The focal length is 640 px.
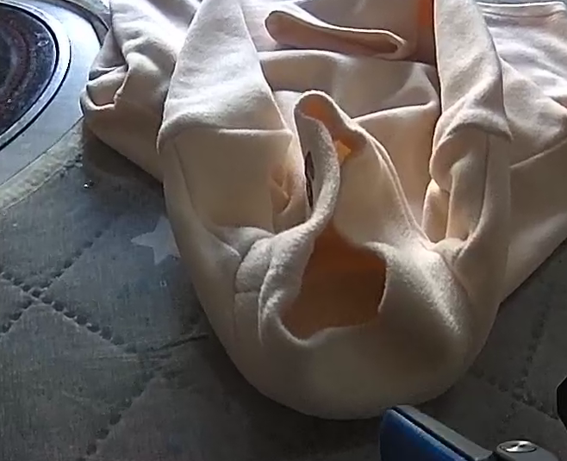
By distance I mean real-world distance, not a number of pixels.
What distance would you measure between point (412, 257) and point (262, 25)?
20.6 cm

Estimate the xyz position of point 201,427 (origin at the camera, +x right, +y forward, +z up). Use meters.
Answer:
(-0.023, 0.182, -0.058)

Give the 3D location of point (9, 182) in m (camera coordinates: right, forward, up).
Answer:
(-0.114, 0.253, 0.021)

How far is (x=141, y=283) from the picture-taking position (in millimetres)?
219

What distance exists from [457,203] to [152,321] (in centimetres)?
10.7

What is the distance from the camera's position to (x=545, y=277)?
240mm

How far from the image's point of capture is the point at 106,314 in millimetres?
208

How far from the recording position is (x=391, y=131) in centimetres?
26.9

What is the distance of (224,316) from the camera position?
191 mm

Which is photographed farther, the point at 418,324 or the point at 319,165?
the point at 319,165

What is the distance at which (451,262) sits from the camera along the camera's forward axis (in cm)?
19.1

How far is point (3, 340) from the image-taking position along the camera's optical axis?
195 mm

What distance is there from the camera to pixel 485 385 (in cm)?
20.2

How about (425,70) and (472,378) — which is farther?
(425,70)

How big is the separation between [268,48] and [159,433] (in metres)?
0.219

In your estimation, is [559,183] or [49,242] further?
[559,183]

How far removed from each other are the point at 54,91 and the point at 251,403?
20.1 centimetres

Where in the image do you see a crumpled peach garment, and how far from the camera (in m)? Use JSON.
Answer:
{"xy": [360, 164], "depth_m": 0.213}

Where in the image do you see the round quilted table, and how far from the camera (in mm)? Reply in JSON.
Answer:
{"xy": [17, 337], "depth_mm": 197}
